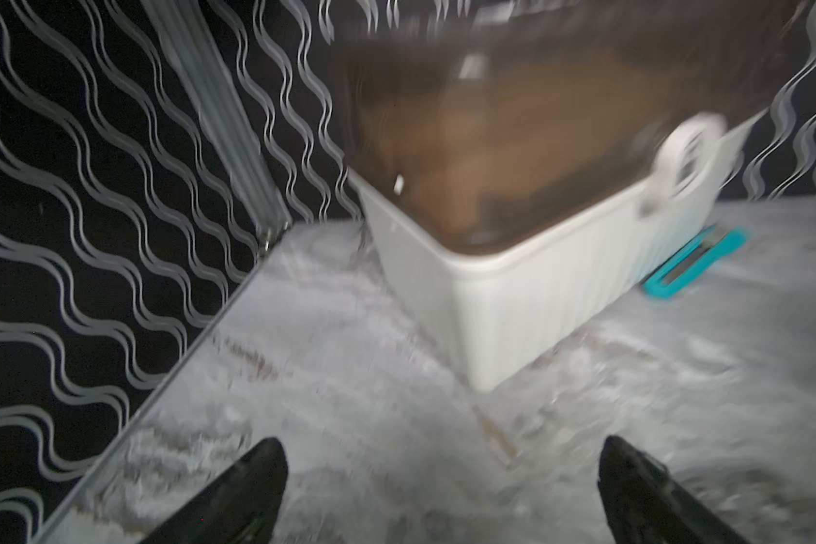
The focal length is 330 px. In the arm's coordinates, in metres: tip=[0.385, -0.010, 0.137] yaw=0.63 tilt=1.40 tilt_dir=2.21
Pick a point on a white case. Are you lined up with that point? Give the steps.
White case: pixel (515, 262)
Spot straight below the gripper: below the image
Error right in the image ~ 0.037 m
Error up in the image ~ 0.092 m
Image right, in the arm's axes = (cos(yaw), sin(yaw)) = (cos(0.63), sin(0.63)) = (0.808, 0.589)
Image up, in the arm's axes = (-sin(yaw), cos(yaw)) = (-0.589, 0.808)
Move = error right * image right + error up * image up = 0.037 * (0.808, 0.589) + 0.092 * (-0.589, 0.808) = (-0.024, 0.096) m
New position = tip + move = (0.385, -0.010) + (-0.024, 0.096) = (0.361, 0.086) m
Length of the move = sqrt((-0.024)**2 + 0.096**2) = 0.099 m
Lined up (within 0.02 m)? 0.099 >= 0.02, so no
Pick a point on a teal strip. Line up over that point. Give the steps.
Teal strip: pixel (691, 262)
Spot straight below the gripper: below the image
Error right in the image ~ 0.238 m
Error up in the image ~ 0.218 m
Image right, in the arm's axes = (cos(yaw), sin(yaw)) = (cos(0.63), sin(0.63)) = (0.808, 0.589)
Image up, in the arm's axes = (-sin(yaw), cos(yaw)) = (-0.589, 0.808)
Move = error right * image right + error up * image up = 0.238 * (0.808, 0.589) + 0.218 * (-0.589, 0.808) = (0.064, 0.316) m
New position = tip + move = (0.385, -0.010) + (0.064, 0.316) = (0.449, 0.306) m
Length of the move = sqrt(0.064**2 + 0.316**2) = 0.322 m
Lined up already (within 0.02 m)? 0.322 >= 0.02, so no
